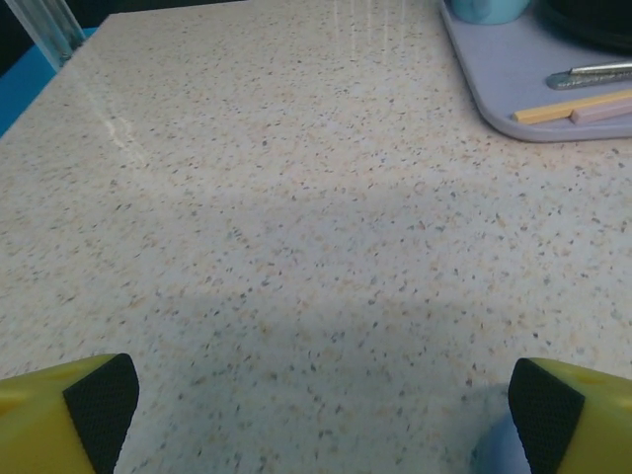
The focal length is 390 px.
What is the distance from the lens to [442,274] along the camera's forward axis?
0.184m

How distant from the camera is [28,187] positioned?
0.862ft

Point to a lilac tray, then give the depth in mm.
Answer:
[513,109], 244 mm

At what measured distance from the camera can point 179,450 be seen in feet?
0.492

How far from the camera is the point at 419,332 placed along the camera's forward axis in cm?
16.8

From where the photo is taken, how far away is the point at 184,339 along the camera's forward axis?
0.179 m

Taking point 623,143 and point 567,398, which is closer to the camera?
point 567,398

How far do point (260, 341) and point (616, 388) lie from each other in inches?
5.24

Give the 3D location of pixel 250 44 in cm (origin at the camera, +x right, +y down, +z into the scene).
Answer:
(-6.0, -17.6, 35.2)

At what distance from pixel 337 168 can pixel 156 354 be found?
14.3 centimetres

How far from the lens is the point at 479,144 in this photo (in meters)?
0.235

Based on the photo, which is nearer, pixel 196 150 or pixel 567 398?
pixel 567 398

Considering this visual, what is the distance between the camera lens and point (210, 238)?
0.215m

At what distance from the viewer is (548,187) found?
0.685ft

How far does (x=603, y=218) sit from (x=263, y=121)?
0.703 ft

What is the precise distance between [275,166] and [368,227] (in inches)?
3.06

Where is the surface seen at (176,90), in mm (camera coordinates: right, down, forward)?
(-116, -121, 317)

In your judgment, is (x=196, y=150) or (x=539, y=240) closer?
(x=539, y=240)
